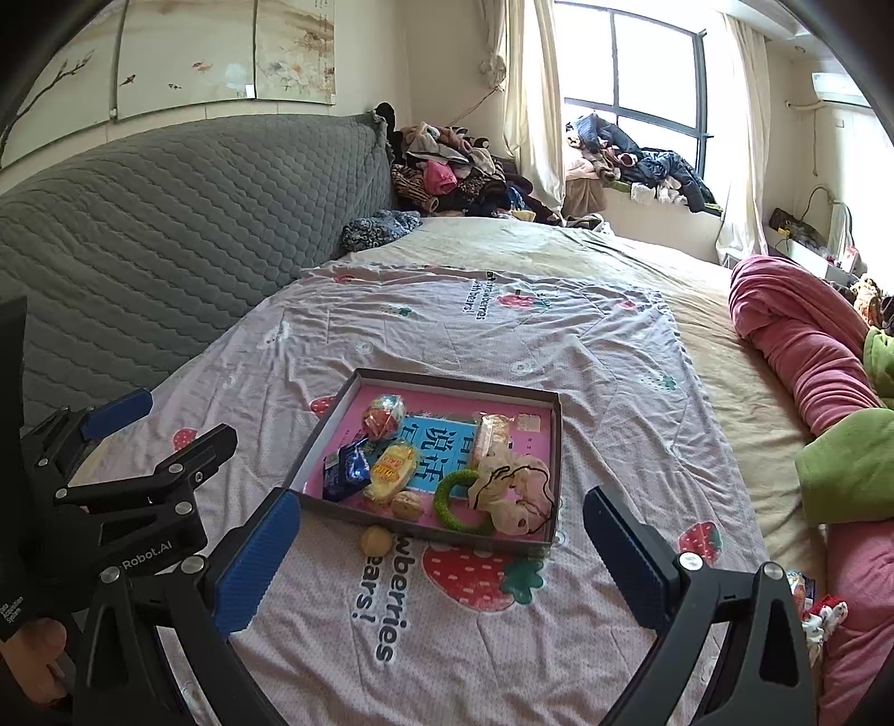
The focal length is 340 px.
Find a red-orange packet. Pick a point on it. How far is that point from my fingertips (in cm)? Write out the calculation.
Where the fingertips would meet: pixel (446, 485), depth ≈ 12.9 cm
Red-orange packet: pixel (383, 415), depth ≈ 41.9 cm
Forward = object depth - fingertip depth = 41.9 - 12.9 = 29.0 cm
Right of the fingertips ≈ -7.5 cm
Down from the fingertips ≈ -0.6 cm
Total distance = √(forward² + right² + down²) = √(29.0² + (-7.5)² + (-0.6)²) = 30.0 cm
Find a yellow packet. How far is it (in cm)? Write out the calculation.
Pixel: (394, 468)
Edges: (375, 462), (407, 484)
Span in pixels = √((407 - 375)² + (484 - 462)²) = 39 px
Actual span ≈ 4.5 cm
Distance from the camera = focal length · actual span / span in pixels = 340 · 4.5 / 39 = 39.2 cm
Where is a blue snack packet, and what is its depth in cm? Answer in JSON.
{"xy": [345, 468], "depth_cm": 36.7}
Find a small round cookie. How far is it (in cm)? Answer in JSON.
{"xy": [375, 539], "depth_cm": 32.8}
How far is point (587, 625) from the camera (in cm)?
24.6
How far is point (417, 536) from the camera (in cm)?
34.1
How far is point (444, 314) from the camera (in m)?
0.692
